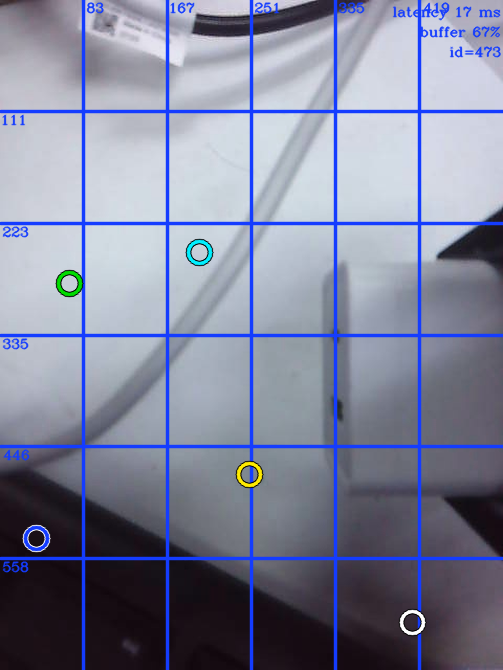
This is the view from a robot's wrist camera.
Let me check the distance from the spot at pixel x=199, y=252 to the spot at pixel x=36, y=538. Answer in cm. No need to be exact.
9
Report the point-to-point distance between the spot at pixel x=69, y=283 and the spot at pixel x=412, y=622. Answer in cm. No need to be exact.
14
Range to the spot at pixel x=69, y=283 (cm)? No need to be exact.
16
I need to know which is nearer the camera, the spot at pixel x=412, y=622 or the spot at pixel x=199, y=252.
spot at pixel x=412, y=622
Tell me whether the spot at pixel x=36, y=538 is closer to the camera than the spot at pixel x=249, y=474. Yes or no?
Yes
